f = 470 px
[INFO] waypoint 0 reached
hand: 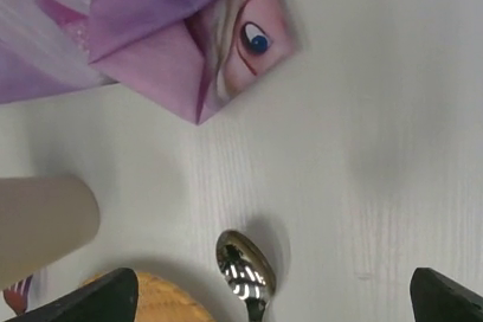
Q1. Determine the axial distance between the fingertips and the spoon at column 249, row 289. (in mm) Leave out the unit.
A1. 82

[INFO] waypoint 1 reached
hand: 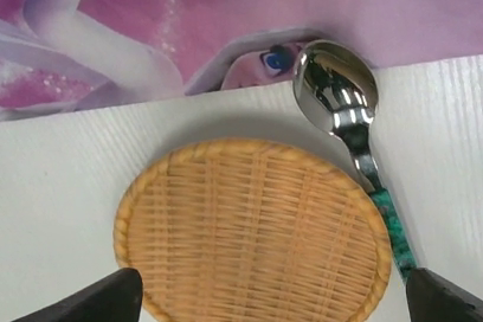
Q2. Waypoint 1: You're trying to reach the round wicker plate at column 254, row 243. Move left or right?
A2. left

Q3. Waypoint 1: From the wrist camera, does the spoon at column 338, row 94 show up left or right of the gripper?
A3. right

